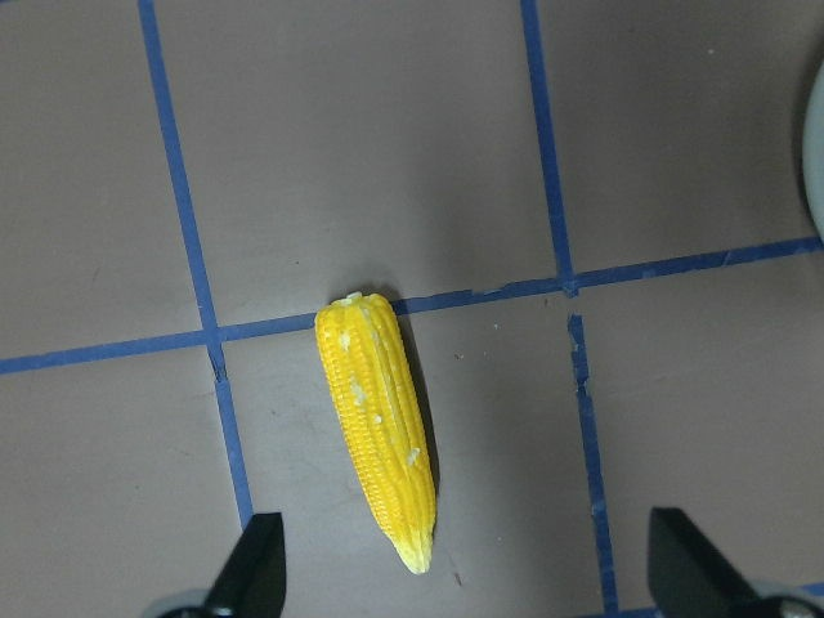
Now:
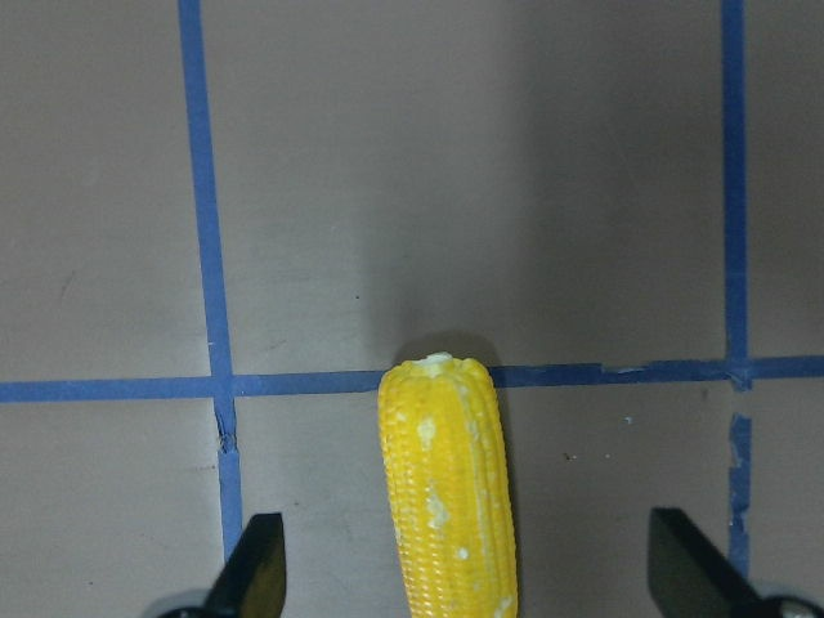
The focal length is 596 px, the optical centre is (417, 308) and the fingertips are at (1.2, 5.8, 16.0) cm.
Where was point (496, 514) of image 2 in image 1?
[400, 392]
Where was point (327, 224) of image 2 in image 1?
[271, 214]
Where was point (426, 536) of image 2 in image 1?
[354, 411]
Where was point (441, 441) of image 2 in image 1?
[355, 347]
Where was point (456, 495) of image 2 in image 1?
[369, 381]
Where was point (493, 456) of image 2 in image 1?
[393, 354]
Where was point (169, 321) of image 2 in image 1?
[169, 294]
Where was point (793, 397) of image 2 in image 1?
[609, 296]
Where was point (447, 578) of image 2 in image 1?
[371, 437]
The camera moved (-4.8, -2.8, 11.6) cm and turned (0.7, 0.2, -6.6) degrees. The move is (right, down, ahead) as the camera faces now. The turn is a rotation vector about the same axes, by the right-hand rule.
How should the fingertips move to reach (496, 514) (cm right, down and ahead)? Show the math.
Same point in image 1: (400, 392)
Lens distortion: small
Without the rotation = (400, 392) rotated by (-0.7, -0.2, 6.6) degrees = (388, 397)
Parallax in y = 397 − 514 = -117 px
Pixels from centre = 397 − 308 = 89 px
Depth = (focal length × move down − pixels from centre × move ahead) ÷ parallax = (596 × (-2.8) − 89 × 11.6) ÷ (-117) = (-1668.8 − 1032.4) ÷ (-117) = -2701.2 ÷ (-117) = 23.1 cm
Right of the camera = (x − centre x) × depth ÷ focal length = (496 − 417) × 23.1 ÷ 596 = 3.1 cm
Down from the camera = (y − centre y) × depth ÷ focal length = (514 − 308) × 23.1 ÷ 596 = 8.0 cm
From the fingertips = (right, down, depth) − fingertips = (3.1, 8.0, 23.1) − (1.2, 5.8, 16.0) = (1.9, 2.2, 7.1) cm
Between the fingers? no
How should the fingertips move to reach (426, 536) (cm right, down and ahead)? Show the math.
Same point in image 1: (354, 411)
Lens distortion: small
Without the rotation = (354, 411) rotated by (-0.7, -0.2, 6.6) degrees = (340, 410)
Parallax in y = 410 − 536 = -126 px
Pixels from centre = 410 − 308 = 102 px
Depth = (focal length × move down − pixels from centre × move ahead) ÷ parallax = (596 × (-2.8) − 102 × 11.6) ÷ (-126) = (-1668.8 − 1183.2) ÷ (-126) = -2852 ÷ (-126) = 22.6 cm
Right of the camera = (x − centre x) × depth ÷ focal length = (426 − 417) × 22.6 ÷ 596 = 0.3 cm
Down from the camera = (y − centre y) × depth ÷ focal length = (536 − 308) × 22.6 ÷ 596 = 8.6 cm
From the fingertips = (right, down, depth) − fingertips = (0.3, 8.6, 22.6) − (1.2, 5.8, 16.0) = (-0.9, 2.8, 6.6) cm
Between the fingers? no
